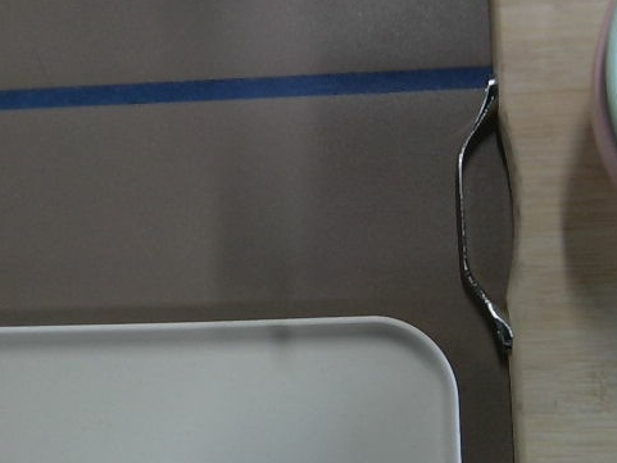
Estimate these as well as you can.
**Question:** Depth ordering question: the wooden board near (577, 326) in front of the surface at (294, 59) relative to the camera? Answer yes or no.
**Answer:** yes

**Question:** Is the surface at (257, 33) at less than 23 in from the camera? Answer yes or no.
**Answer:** yes

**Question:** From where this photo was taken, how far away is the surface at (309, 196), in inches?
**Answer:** 10.6 in

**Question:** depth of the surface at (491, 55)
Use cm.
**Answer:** 26.0 cm

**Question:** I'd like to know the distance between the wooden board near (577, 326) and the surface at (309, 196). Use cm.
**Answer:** 12.6 cm

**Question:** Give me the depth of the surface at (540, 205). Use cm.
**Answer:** 23.7 cm

